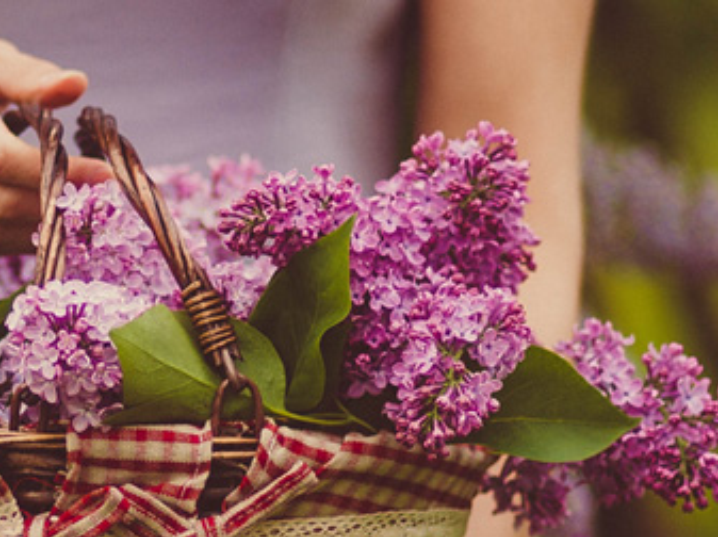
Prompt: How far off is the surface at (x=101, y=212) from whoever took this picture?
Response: About 88.1 cm.

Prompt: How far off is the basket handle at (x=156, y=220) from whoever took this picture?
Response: About 84.7 cm.

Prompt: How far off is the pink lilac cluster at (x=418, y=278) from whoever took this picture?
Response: About 88.6 cm.

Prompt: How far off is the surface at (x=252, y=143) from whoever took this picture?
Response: About 118.9 cm.

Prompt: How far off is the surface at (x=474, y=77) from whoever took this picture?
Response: About 114.5 cm.

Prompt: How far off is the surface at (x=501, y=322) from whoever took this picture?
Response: About 85.3 cm.

